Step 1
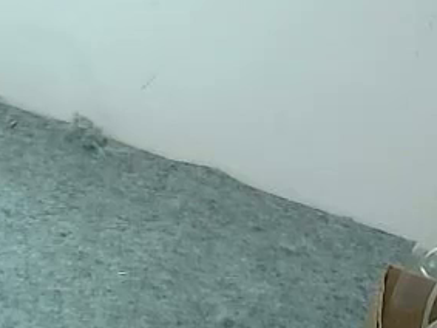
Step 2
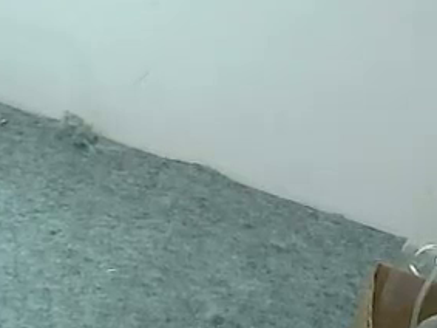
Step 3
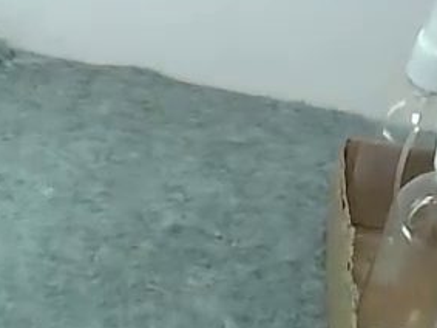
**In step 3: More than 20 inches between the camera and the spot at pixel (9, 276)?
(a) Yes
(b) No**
b

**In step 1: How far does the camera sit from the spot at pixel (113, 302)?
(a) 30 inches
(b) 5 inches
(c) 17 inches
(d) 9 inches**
c

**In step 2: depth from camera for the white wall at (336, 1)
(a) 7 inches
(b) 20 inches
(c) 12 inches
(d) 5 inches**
b

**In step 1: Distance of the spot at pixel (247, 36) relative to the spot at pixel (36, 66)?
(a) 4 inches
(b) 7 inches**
b

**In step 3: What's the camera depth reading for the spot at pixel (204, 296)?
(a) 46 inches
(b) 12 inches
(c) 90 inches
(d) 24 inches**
b

